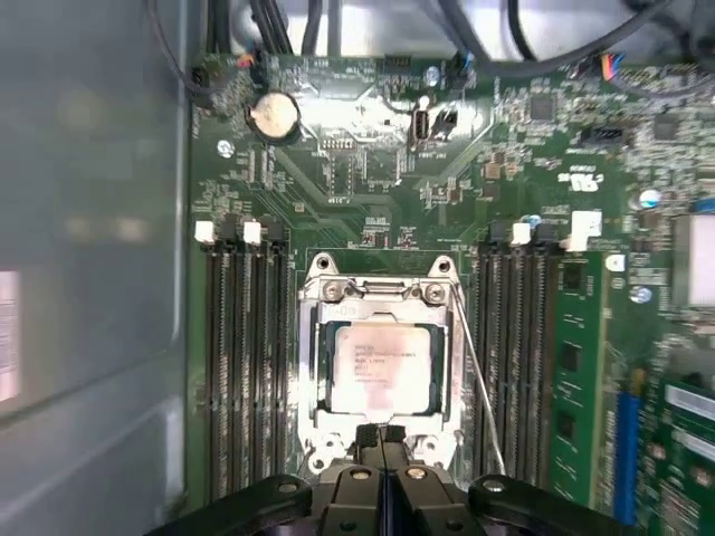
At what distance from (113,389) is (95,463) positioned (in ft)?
0.077

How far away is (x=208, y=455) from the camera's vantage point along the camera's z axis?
205 mm

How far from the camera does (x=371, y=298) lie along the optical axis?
0.653 ft

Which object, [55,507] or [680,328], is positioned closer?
[55,507]

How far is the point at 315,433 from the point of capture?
0.203m

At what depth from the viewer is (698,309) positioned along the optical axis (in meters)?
0.203

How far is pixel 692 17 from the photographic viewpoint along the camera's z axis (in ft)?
0.649

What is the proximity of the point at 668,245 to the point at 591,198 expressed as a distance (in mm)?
42

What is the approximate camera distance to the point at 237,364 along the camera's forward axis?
0.203 metres

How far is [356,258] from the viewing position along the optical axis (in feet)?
0.669

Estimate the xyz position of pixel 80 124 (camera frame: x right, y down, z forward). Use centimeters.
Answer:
(-7.9, -4.3, 12.7)

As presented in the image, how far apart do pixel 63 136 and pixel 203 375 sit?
0.396ft

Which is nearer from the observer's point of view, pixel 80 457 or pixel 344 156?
pixel 80 457

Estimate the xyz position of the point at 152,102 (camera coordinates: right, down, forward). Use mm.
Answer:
(-79, -66, 171)

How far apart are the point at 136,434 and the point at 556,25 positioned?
0.262m

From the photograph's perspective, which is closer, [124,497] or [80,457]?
[80,457]

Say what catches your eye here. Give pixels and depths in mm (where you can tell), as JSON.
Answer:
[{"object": "chip", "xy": [380, 363], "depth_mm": 197}, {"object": "wire lever", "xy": [479, 376]}]

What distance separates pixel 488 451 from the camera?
0.204 metres
